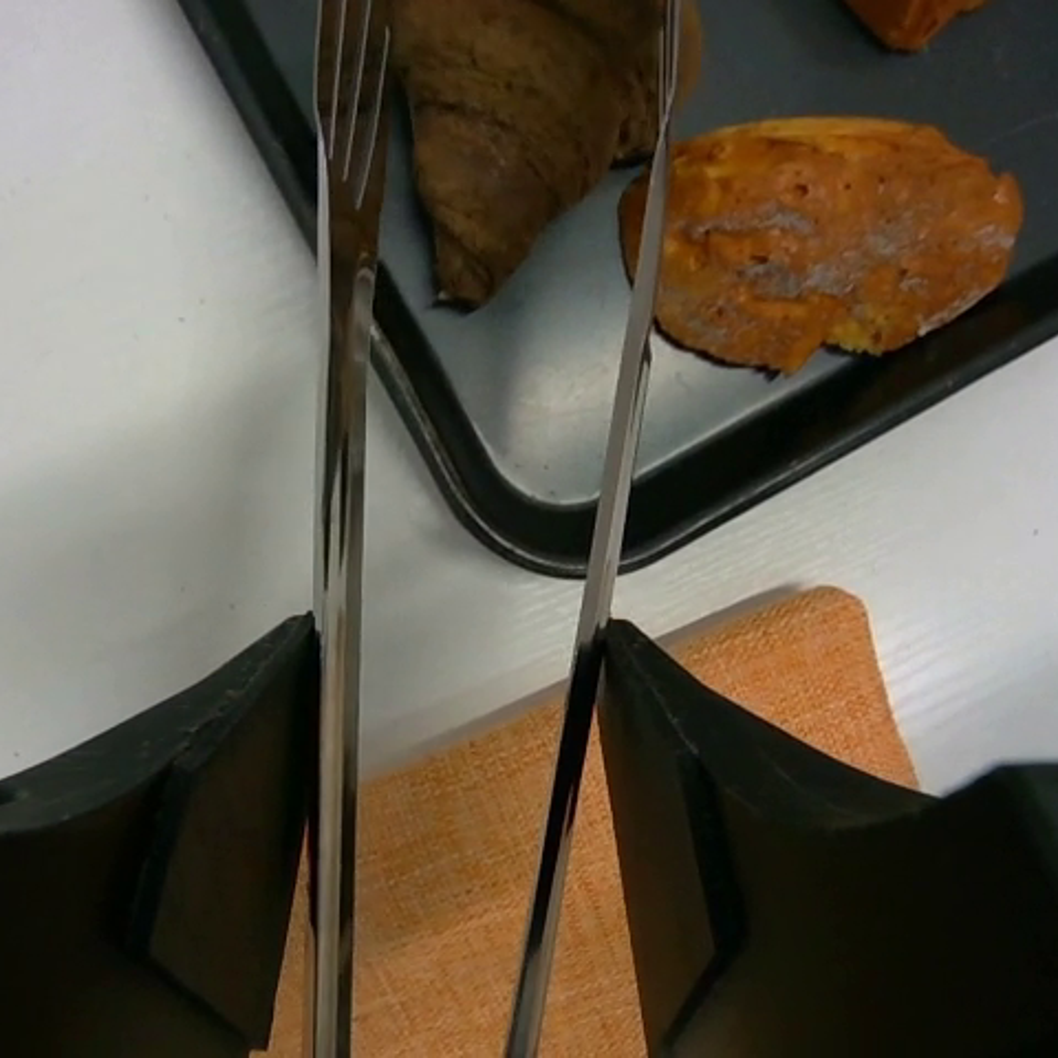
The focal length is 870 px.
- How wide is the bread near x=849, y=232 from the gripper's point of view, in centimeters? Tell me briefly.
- The physical width of the bread near x=849, y=232 comes out to 5.4 centimeters.
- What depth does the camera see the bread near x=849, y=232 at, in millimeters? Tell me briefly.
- The range from the camera to the bread near x=849, y=232 is 200 millimeters.
